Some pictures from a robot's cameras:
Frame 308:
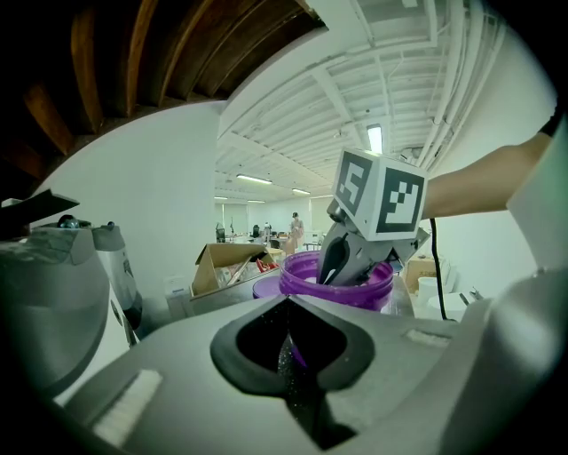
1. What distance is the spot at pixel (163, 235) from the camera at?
Around 34.4 in.
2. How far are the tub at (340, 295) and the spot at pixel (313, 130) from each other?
Around 97.8 in.
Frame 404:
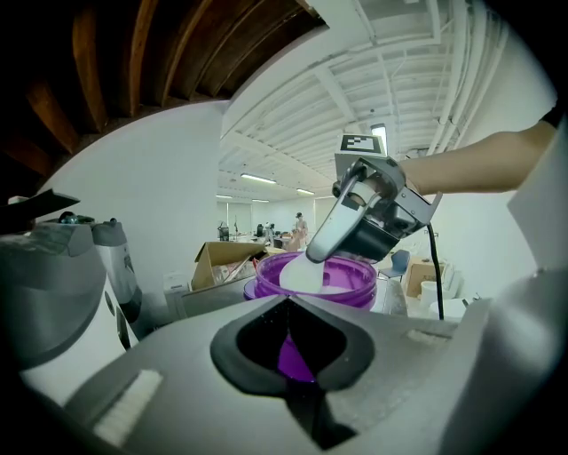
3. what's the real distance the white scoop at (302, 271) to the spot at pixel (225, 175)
Around 163.3 in.
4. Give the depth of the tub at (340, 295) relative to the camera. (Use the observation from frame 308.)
Around 4.5 in.
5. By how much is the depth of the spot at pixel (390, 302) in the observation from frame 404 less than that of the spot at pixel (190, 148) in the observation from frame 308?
27.3 in.
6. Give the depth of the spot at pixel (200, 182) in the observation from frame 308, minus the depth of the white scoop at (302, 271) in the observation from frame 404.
38.9 in.
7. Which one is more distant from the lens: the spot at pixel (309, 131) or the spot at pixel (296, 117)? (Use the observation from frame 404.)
The spot at pixel (309, 131).
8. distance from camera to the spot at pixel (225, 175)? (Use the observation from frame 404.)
Around 139.9 in.
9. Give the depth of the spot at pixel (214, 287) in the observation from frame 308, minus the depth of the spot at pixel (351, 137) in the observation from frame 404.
17.8 in.
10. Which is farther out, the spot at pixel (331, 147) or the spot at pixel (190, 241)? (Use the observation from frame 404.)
The spot at pixel (331, 147).
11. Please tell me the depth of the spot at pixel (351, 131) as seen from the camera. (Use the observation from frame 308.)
Around 60.8 in.
